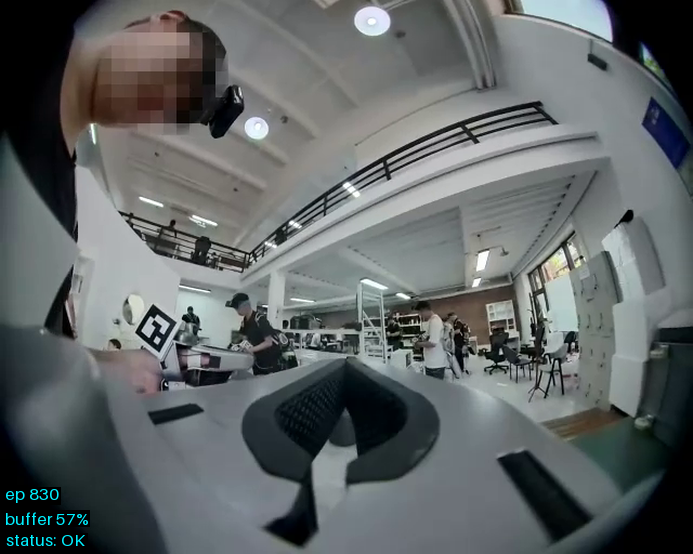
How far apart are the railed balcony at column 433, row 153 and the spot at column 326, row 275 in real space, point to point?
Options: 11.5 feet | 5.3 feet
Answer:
11.5 feet
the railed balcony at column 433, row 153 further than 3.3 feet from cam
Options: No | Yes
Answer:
Yes
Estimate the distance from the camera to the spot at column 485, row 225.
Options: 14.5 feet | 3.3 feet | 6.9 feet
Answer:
6.9 feet
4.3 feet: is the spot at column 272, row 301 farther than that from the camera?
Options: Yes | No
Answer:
Yes
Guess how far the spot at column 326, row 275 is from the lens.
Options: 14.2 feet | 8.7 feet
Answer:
14.2 feet
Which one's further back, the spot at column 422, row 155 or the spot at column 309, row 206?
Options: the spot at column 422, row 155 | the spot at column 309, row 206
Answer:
the spot at column 309, row 206
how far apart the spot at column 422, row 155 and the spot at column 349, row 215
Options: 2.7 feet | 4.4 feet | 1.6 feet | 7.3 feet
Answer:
4.4 feet
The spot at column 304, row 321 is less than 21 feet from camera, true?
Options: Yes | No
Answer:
Yes
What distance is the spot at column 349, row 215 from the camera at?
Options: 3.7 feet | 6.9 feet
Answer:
6.9 feet
